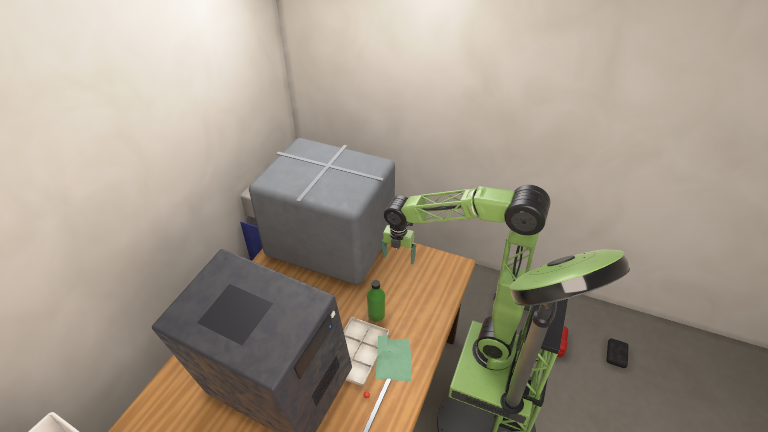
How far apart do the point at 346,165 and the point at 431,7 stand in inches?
37.64

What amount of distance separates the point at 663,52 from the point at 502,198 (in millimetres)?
1391

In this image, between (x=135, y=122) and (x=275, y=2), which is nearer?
(x=135, y=122)

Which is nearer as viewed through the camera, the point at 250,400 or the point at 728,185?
the point at 250,400

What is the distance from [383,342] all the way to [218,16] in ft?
6.003

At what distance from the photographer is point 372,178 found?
2.387 m

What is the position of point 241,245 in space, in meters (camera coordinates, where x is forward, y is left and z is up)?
(3.233, 0.951, -0.197)

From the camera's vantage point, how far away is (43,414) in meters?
2.115

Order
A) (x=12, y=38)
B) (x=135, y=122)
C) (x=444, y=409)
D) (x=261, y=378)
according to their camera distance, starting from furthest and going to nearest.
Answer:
(x=444, y=409) → (x=135, y=122) → (x=12, y=38) → (x=261, y=378)

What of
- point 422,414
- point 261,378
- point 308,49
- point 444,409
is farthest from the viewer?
point 308,49

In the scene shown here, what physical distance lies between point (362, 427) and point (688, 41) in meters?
2.224

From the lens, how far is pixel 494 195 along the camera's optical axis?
1538mm

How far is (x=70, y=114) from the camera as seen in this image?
187.3cm

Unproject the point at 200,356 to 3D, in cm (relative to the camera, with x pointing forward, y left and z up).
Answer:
(160.1, 60.6, -46.4)

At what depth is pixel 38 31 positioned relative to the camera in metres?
1.685

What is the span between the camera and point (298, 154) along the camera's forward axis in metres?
2.546

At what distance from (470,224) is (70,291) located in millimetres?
2369

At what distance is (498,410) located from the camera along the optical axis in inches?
74.91

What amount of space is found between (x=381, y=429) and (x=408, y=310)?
609 millimetres

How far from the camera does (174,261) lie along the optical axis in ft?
8.701

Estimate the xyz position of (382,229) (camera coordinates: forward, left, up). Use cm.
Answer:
(260.0, 0.8, -7.2)

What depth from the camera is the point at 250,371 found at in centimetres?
152.2
